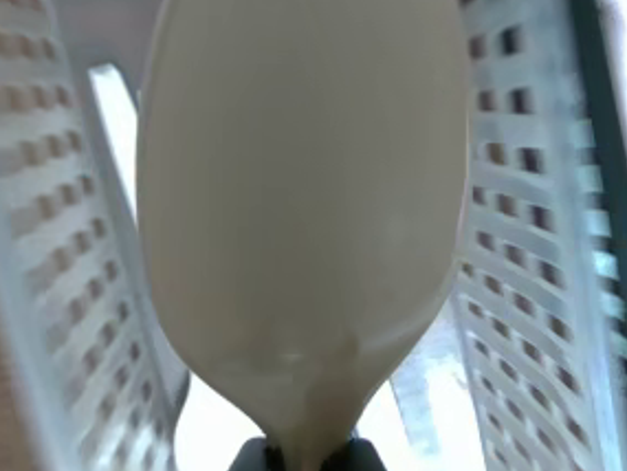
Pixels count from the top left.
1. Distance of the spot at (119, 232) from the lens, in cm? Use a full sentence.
The estimated depth of the spot at (119, 232) from the camera is 23.5 cm.
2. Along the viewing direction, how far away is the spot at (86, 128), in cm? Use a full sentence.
Seen from the camera, the spot at (86, 128) lies at a depth of 22.7 cm.
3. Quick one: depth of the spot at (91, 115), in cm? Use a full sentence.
The z-distance from the camera to the spot at (91, 115) is 22.7 cm.
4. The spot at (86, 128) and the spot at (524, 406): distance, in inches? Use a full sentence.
A string stretched from the spot at (86, 128) to the spot at (524, 406) would measure 7.0 in.
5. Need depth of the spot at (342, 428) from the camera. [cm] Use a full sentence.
The range from the camera to the spot at (342, 428) is 9.2 cm.
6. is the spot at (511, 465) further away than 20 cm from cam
Yep.
